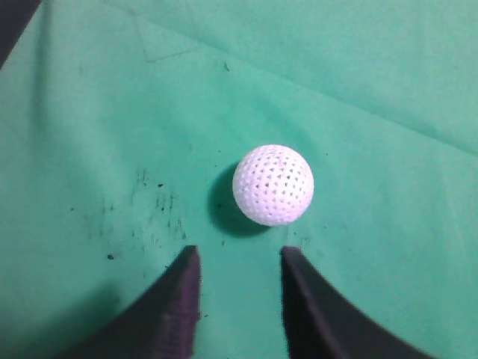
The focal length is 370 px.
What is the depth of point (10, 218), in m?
0.210
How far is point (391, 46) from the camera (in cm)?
21.1
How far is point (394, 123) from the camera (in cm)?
21.0
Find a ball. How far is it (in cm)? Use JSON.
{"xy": [272, 185], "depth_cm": 17.1}
